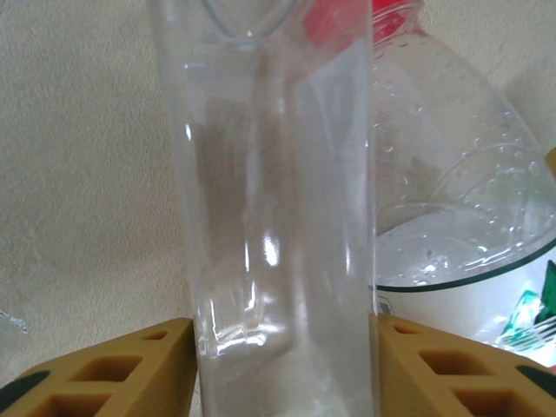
(1) Tell me whether point 546,225 is closer to the camera than point 128,170.
Solution: Yep
(2) Point 143,220 or point 539,307, farther from camera?
Solution: Point 143,220
(3) What's the distance from my viewpoint to point 90,238?
Solution: Approximately 11.4 cm
